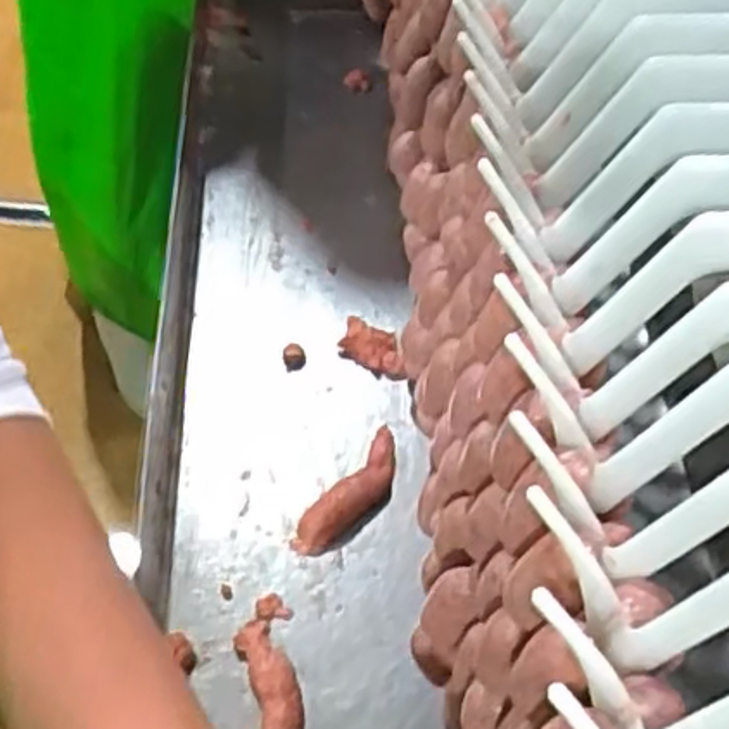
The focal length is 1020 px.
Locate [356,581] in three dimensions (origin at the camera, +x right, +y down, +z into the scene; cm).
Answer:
(-0.6, 15.5, 73.5)

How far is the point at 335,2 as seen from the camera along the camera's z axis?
1129 mm

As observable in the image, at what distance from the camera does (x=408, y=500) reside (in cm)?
78.0

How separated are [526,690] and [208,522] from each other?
1.210 feet

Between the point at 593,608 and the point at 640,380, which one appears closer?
the point at 593,608

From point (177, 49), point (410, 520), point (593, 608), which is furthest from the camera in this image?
point (177, 49)

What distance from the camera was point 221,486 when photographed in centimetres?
77.8

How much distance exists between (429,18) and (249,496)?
0.38m

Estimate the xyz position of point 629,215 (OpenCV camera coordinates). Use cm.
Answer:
(13.1, -7.4, 50.7)

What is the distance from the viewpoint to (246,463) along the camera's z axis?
78.6 centimetres

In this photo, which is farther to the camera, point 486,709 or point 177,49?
point 177,49

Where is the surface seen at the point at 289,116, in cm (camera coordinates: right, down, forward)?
(-8.1, -26.8, 110.6)

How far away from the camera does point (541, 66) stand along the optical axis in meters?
0.62

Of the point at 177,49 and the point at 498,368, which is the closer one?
the point at 498,368

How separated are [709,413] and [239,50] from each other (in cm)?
80.5

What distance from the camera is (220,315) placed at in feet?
2.94

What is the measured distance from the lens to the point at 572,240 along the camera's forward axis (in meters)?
0.54

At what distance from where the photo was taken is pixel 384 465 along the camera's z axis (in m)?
0.79

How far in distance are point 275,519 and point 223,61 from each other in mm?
560

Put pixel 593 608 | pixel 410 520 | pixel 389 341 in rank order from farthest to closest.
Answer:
pixel 389 341, pixel 410 520, pixel 593 608

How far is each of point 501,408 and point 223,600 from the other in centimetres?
29.0

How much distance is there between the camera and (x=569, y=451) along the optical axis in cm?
46.1

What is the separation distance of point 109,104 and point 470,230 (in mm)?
820
